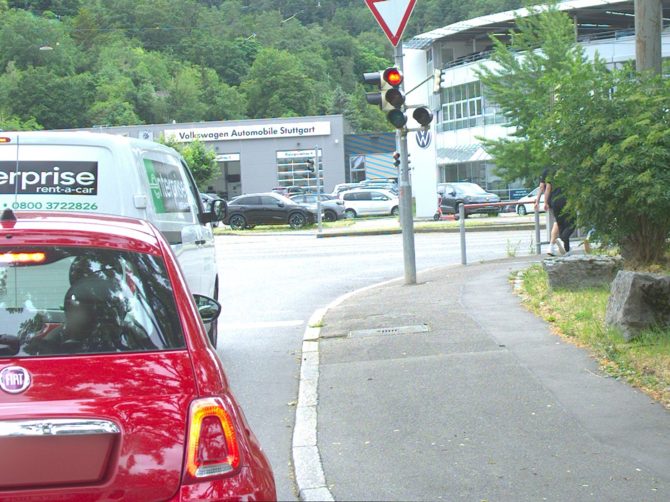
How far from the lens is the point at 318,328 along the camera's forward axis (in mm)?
14717

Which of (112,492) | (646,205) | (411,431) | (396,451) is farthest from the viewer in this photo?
(646,205)

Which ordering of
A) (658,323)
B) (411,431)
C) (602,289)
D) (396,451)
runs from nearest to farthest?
(396,451) → (411,431) → (658,323) → (602,289)

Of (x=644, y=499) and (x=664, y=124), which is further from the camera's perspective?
(x=664, y=124)

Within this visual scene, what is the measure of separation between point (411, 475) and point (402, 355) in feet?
15.2

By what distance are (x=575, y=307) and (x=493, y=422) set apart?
5.96 metres

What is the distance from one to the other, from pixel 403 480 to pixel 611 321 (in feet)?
20.0

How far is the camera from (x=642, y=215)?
1790 cm

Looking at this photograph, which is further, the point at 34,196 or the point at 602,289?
the point at 602,289

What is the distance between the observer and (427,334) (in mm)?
13385

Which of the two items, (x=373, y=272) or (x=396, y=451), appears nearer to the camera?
(x=396, y=451)

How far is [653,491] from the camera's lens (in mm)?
6957

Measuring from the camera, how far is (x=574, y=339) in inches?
488

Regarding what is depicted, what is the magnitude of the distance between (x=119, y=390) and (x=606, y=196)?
14.6 meters

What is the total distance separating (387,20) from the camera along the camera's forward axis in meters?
19.9

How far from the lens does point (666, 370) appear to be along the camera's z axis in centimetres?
1019

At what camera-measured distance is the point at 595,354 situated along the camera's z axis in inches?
439

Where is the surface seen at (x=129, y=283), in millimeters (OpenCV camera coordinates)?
(-640, 101, 4454)

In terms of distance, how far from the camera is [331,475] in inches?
299

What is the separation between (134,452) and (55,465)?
0.23 m

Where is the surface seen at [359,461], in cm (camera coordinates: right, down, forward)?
(14, 115, 792)

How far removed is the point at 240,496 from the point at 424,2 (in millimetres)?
15890

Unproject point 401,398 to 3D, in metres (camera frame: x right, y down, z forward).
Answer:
(0.46, 1.01, 9.92)
